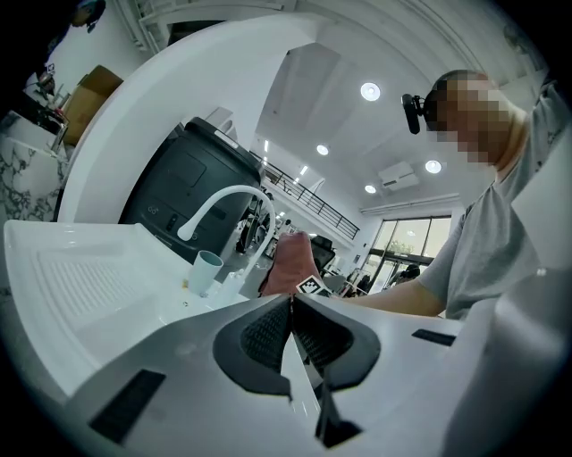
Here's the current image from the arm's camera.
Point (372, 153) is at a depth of 164.8 in.
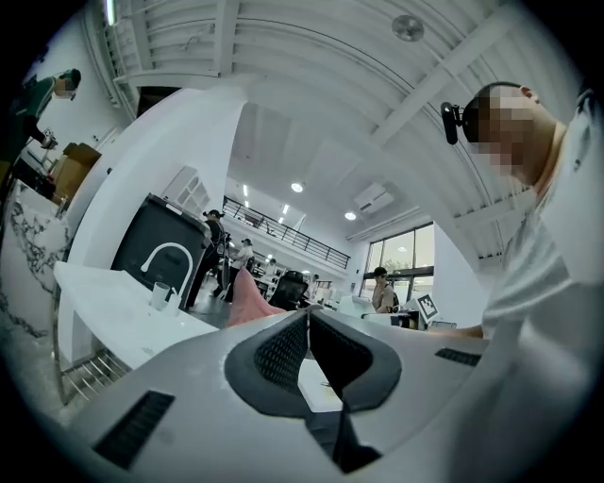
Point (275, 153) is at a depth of 202.0 in.
